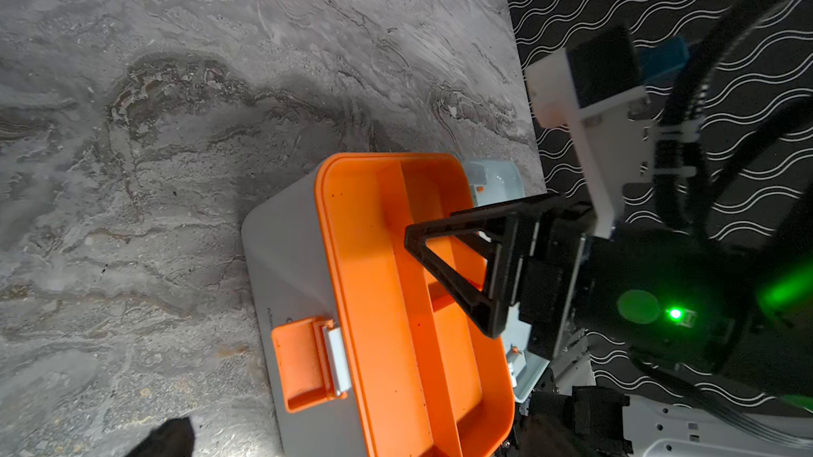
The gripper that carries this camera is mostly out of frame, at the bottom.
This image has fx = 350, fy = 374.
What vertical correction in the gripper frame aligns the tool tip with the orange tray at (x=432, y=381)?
Go 114 mm down.
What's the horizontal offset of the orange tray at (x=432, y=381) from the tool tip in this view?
It comes to 51 mm to the right.
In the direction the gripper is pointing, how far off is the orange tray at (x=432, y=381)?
125 mm or so.
